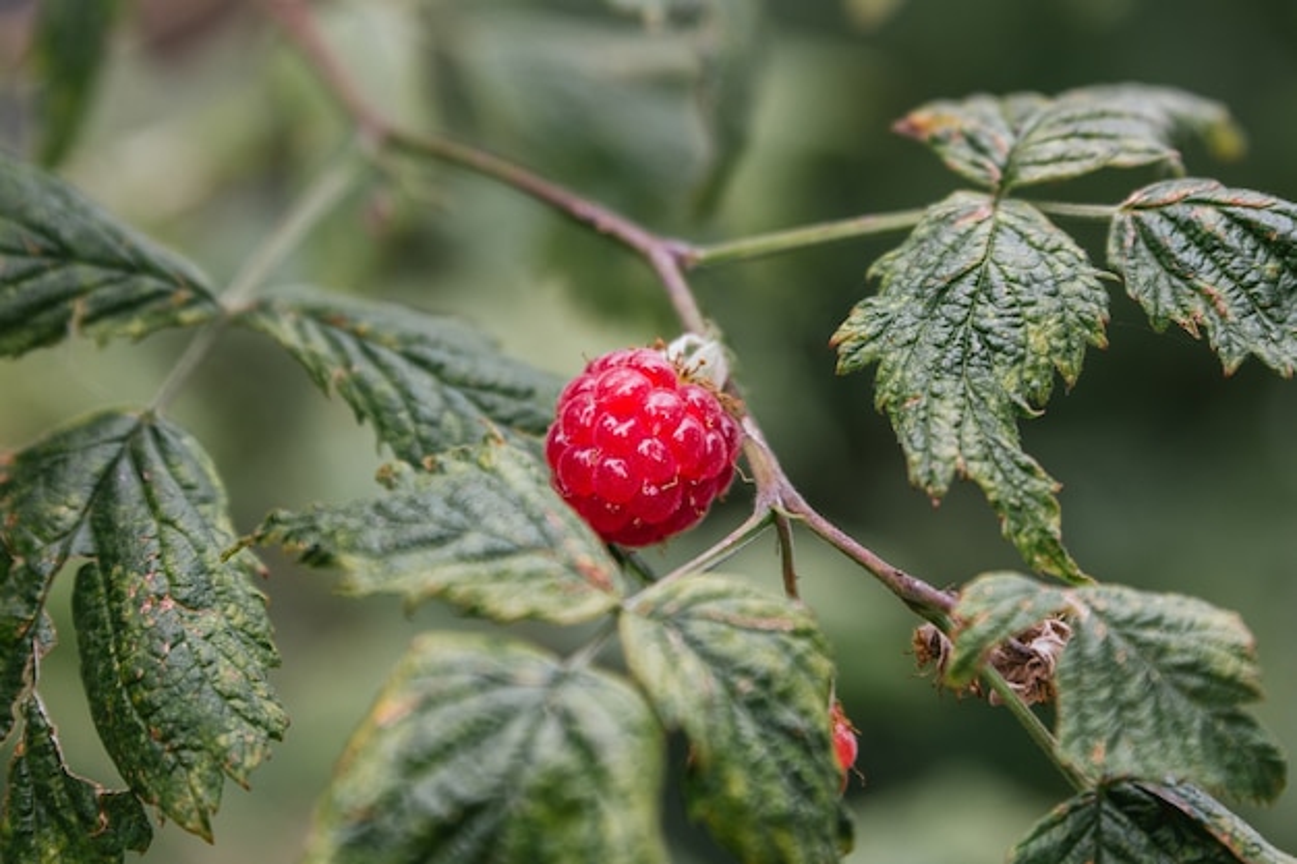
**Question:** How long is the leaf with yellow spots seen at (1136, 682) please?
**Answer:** 3cm.

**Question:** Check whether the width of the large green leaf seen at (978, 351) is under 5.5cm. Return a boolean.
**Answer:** True

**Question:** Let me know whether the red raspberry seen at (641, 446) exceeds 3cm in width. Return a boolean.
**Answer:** False

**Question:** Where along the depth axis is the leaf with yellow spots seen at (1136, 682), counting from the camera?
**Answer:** 19cm.

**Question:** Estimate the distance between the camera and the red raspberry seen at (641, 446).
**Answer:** 20cm.

